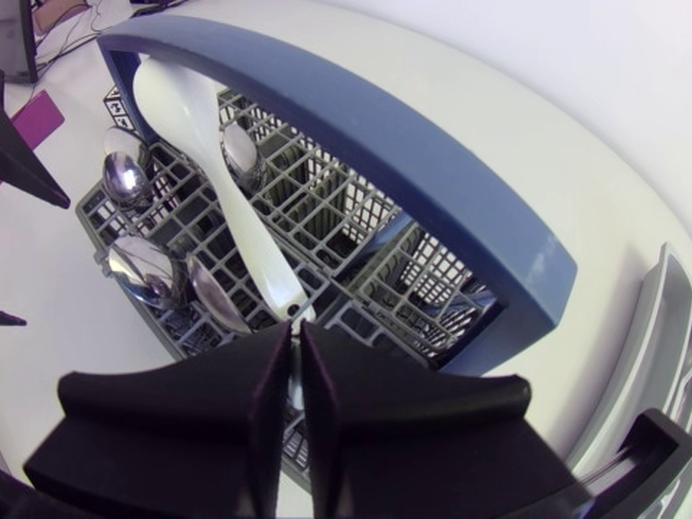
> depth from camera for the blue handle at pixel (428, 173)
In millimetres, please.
54
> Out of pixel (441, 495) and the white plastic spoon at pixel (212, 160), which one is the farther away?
white plastic spoon at pixel (212, 160)
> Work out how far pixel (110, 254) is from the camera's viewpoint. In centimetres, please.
10.2
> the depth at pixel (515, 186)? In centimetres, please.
33.5
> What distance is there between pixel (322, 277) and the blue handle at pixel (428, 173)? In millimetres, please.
89
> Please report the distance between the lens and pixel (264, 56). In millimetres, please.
61
